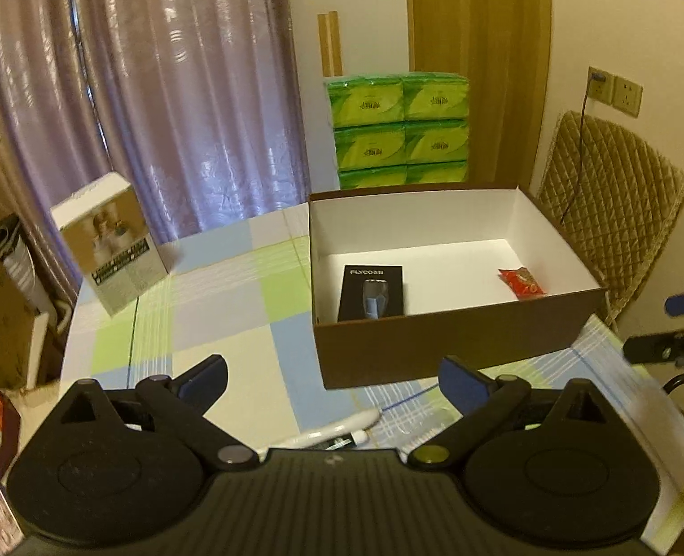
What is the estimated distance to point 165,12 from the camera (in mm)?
831

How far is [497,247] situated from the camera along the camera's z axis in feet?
1.776

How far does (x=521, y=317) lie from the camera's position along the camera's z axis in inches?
12.27

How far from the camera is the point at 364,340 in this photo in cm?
30.9

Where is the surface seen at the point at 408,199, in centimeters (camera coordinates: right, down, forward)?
(9.9, -11.8, 48.8)

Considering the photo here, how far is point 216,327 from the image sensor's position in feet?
1.478

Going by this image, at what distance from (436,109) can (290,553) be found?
25.12 inches

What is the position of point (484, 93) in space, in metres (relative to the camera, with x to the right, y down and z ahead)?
(0.350, -0.450, 0.676)

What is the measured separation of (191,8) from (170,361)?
1.263 m

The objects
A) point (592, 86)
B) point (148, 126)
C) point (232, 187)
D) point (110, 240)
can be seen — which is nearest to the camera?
point (110, 240)

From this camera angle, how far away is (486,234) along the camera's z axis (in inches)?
21.47

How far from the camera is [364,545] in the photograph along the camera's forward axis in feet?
0.128

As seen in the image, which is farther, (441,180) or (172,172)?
(172,172)

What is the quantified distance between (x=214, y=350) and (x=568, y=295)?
0.437 m

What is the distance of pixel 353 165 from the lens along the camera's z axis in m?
0.588

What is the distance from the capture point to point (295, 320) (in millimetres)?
455

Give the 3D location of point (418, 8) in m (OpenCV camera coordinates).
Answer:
(0.155, -0.536, 0.495)

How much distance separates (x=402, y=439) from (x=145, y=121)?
1400 millimetres

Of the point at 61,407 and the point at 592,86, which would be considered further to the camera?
the point at 592,86

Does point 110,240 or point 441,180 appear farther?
point 441,180

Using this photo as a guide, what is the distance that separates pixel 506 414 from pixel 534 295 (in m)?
0.433

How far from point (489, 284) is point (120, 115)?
4.587 ft

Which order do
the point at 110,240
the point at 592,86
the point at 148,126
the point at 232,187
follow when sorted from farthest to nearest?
the point at 232,187, the point at 148,126, the point at 592,86, the point at 110,240
